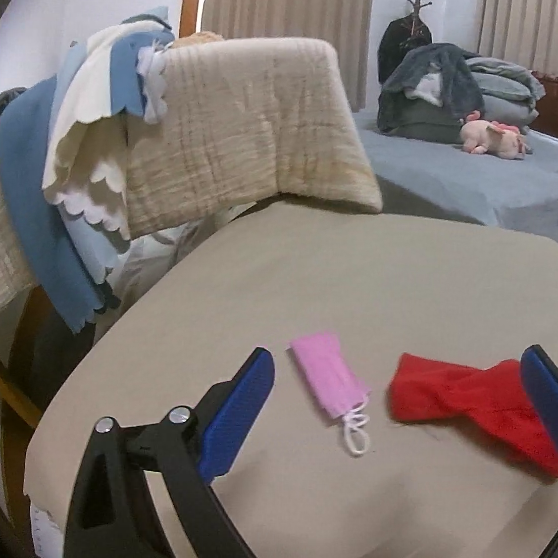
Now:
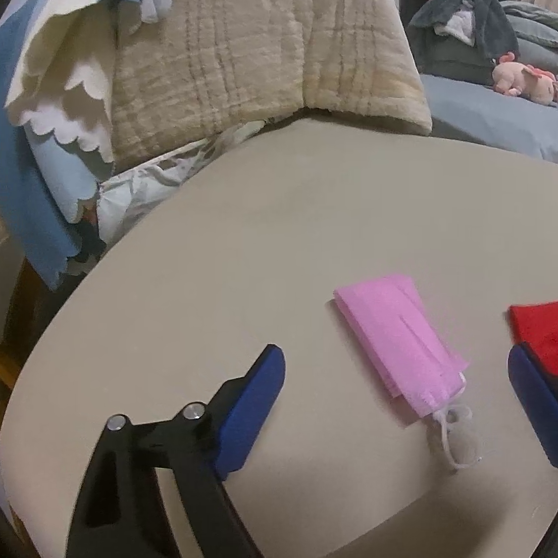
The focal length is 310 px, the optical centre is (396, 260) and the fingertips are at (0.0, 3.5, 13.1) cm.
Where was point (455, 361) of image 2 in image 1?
[359, 387]
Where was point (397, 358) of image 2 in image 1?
[321, 383]
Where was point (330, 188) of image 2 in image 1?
[293, 266]
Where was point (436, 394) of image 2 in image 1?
[343, 405]
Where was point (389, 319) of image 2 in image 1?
[319, 359]
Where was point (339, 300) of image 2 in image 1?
[293, 348]
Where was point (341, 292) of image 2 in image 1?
[293, 343]
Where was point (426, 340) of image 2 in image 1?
[341, 372]
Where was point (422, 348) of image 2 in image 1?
[337, 377]
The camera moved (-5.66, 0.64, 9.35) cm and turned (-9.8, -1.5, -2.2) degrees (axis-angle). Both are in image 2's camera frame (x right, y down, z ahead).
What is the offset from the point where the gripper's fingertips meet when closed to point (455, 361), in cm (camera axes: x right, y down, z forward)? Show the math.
Match in image 1: (359, 387)
Lens distortion: small
Without the rotation = (359, 387) rotated by (9.8, 1.5, 2.2) degrees = (365, 327)
Parallax in x = 365 − 455 = -90 px
Pixels from centre = 365 − 396 = -31 px
Depth = (focal length × move right − pixels from centre × move ahead) ÷ parallax = (310 × (-5.66) − (-31) × 9.35) ÷ (-90) = (-1754.6 − (-289.85)) ÷ (-90) = -1464.75 ÷ (-90) = 16.3 cm
Right of the camera ≈ 3.2 cm
Down from the camera ≈ 5.6 cm
Offset = (right, down, depth) − fingertips = (3.2, 5.6, 16.3) − (0.0, 3.5, 13.1) = (3.2, 2.1, 3.2) cm
Would the fingertips close on that exact spot? no
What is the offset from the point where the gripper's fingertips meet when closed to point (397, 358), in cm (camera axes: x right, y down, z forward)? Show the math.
Match in image 1: (321, 383)
Lens distortion: too large to triangulate
Estimated depth ≈ 14.7 cm
Right of the camera ≈ 0.0 cm
Down from the camera ≈ 4.8 cm
Offset = (right, down, depth) − fingertips = (0.0, 4.8, 14.7) − (0.0, 3.5, 13.1) = (0.0, 1.3, 1.6) cm
Would the fingertips close on that exact spot? maybe
